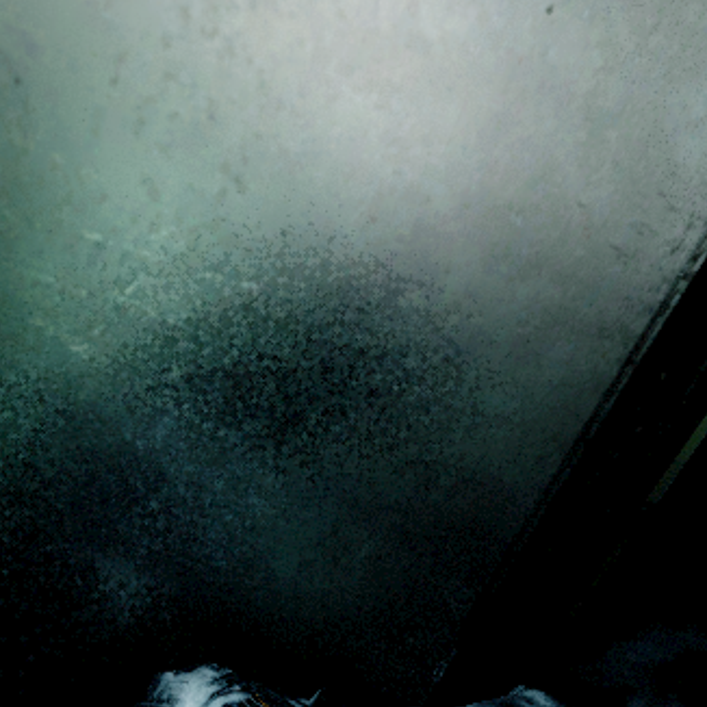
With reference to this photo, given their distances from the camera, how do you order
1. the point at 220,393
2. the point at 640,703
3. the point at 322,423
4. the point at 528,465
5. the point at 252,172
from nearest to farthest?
the point at 252,172 < the point at 220,393 < the point at 322,423 < the point at 528,465 < the point at 640,703

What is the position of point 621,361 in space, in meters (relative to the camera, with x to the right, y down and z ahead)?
(0.47, 0.03, 1.33)

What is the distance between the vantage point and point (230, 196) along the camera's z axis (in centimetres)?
98

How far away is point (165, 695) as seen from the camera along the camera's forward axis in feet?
3.80

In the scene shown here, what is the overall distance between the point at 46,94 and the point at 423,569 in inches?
41.0

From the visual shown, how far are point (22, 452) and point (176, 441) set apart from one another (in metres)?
0.24

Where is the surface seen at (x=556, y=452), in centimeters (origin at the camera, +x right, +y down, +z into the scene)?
(38, 20, 137)

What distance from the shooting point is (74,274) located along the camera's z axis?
94 centimetres

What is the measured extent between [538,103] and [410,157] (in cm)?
19

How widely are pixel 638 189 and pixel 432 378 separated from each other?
0.42m

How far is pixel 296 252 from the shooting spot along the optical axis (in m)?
1.04

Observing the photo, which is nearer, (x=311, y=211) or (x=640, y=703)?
(x=311, y=211)

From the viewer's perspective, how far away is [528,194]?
3.72 ft

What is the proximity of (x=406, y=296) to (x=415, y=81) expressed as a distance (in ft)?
0.95

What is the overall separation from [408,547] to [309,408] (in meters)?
0.39

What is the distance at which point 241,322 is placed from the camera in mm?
1049

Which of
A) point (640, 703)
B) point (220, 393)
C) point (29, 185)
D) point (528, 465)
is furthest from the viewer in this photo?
point (640, 703)

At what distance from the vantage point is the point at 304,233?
40.7 inches

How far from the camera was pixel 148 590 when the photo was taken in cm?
117

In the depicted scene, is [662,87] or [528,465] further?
[528,465]

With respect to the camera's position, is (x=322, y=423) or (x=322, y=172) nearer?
(x=322, y=172)

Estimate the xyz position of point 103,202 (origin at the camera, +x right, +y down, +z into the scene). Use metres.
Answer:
(-0.33, -0.19, 0.92)

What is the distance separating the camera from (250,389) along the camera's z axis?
3.59ft
